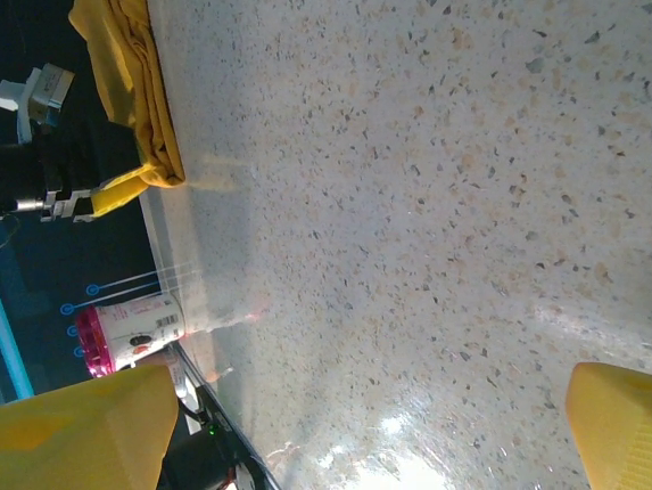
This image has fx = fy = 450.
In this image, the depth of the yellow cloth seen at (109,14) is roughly 37 cm.
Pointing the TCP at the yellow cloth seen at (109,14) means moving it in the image up.
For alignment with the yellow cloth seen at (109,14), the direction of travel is left.
